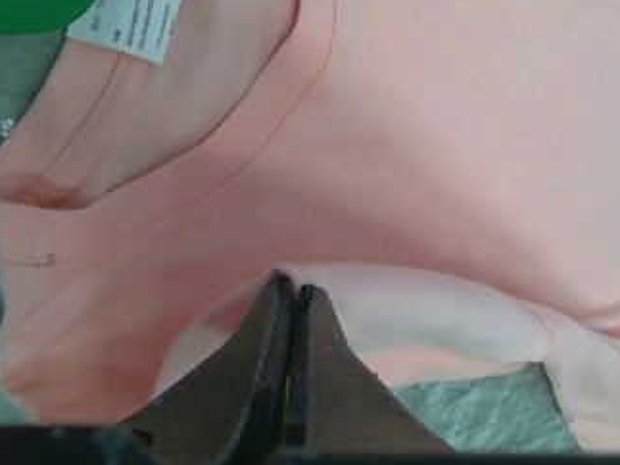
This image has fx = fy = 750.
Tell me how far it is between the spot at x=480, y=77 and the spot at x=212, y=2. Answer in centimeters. 14 centimeters
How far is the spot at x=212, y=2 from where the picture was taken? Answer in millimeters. 268 millimeters
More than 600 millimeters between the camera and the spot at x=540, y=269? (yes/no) No
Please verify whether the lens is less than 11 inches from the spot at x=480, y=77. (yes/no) No
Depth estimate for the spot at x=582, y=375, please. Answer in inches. 18 inches
